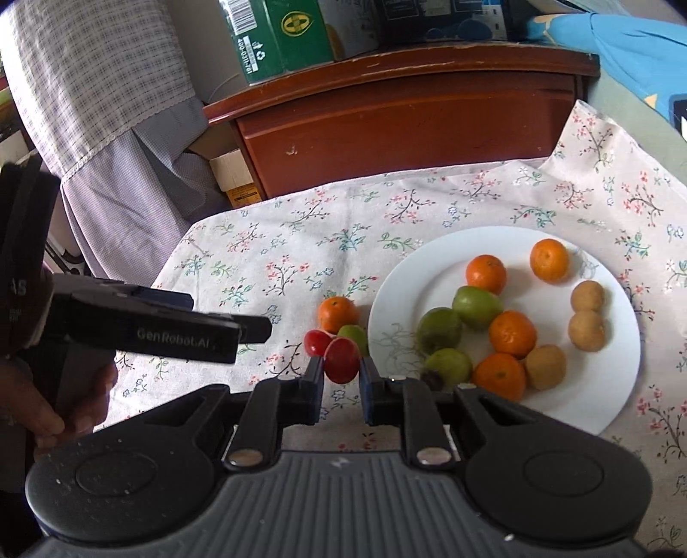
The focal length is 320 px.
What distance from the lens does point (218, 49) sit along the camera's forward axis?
1.983 feet

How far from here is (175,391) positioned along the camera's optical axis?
0.800 feet

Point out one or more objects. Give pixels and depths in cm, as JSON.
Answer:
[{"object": "red cherry tomato", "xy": [341, 359], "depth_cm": 13.3}]

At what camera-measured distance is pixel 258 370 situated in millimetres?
243

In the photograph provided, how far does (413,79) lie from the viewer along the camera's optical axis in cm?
29.2

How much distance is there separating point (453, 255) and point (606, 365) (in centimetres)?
15.7

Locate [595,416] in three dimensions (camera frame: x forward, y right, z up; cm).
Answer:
(13.0, 14.9, -7.5)

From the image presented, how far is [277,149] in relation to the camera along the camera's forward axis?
0.384 m

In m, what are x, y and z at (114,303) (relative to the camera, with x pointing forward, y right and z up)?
(0.116, -0.100, -0.006)

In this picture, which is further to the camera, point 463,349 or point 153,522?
point 463,349

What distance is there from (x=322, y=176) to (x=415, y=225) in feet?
0.515

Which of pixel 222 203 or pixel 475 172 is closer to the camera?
pixel 475 172

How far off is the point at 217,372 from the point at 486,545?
25.3 cm

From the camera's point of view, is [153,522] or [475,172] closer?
[153,522]

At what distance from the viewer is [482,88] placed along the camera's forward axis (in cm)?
28.3

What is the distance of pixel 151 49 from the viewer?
1.342 ft

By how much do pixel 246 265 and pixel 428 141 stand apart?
26.3cm

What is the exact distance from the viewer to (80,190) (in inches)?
18.24
